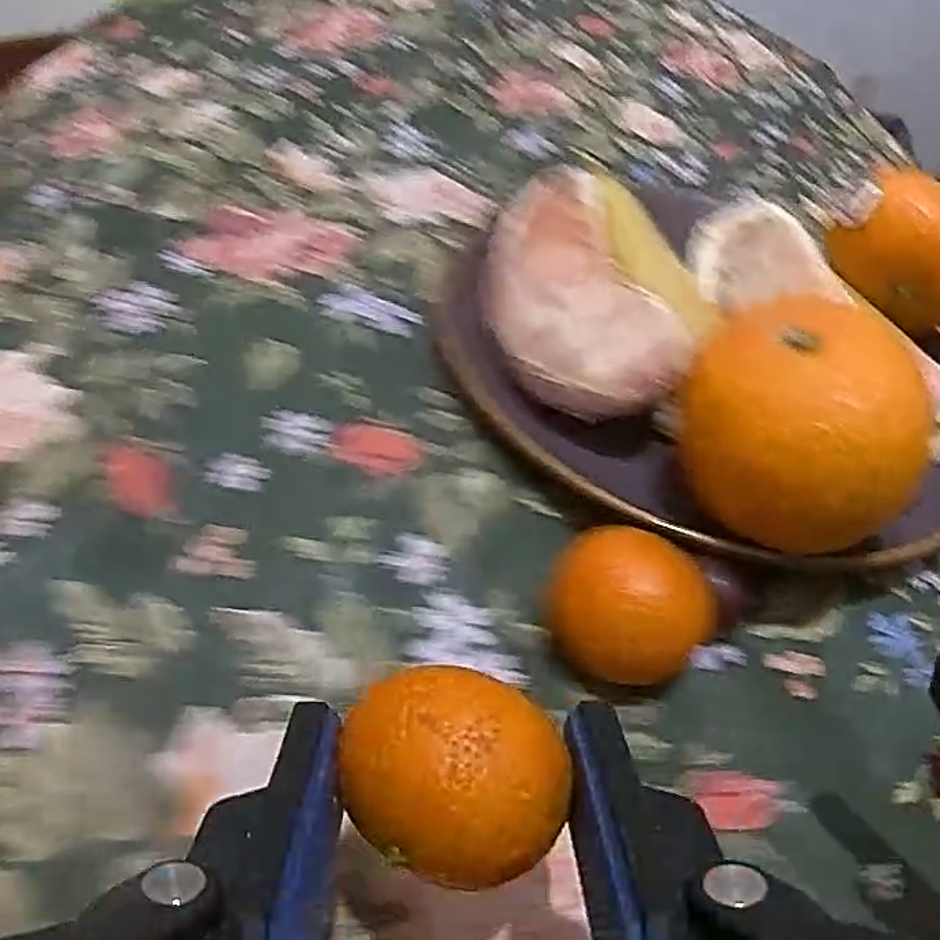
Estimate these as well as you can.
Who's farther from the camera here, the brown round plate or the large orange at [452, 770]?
the brown round plate
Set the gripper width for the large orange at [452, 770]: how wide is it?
3 centimeters
